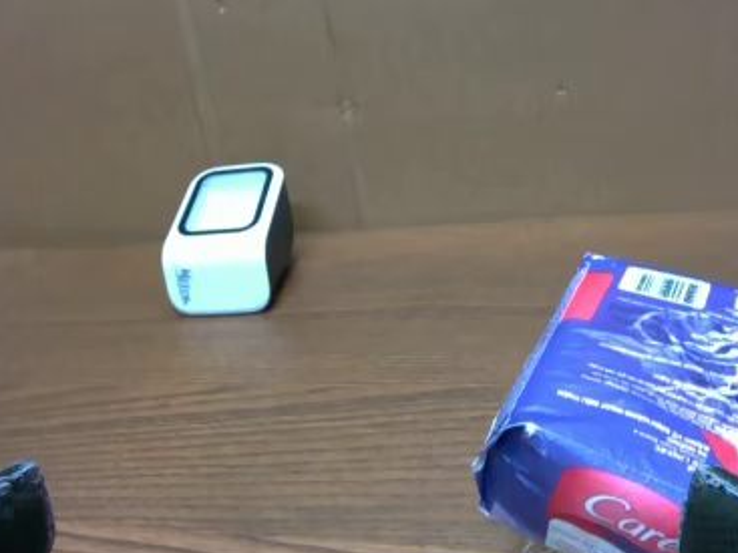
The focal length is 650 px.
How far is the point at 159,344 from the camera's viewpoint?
513mm

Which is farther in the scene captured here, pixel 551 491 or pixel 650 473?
pixel 551 491

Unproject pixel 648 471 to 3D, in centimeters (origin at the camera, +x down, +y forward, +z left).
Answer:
(5.9, 20.0, -8.5)

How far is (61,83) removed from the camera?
666 mm

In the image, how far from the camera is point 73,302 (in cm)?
60.5

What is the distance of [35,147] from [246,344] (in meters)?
0.401

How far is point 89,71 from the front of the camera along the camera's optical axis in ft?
2.143

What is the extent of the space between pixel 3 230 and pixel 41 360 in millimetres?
340

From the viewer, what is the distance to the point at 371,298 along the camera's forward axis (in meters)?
0.531

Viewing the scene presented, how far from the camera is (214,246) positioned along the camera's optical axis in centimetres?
52.1

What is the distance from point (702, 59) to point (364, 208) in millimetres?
328

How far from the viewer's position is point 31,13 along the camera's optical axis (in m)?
0.636

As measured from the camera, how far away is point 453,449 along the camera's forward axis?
36.5 cm

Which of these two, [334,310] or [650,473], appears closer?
[650,473]

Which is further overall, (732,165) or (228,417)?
(732,165)

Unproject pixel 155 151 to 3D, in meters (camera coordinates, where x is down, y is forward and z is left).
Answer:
(-0.132, 0.682, 0.225)

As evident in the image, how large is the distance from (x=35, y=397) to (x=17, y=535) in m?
0.437

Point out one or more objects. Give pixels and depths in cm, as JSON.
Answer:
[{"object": "scanner", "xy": [230, 236], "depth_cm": 52.5}, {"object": "purple-blue packet", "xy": [730, 407], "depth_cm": 21.4}, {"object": "brown cardboard wall", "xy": [529, 43], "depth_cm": 55.7}]
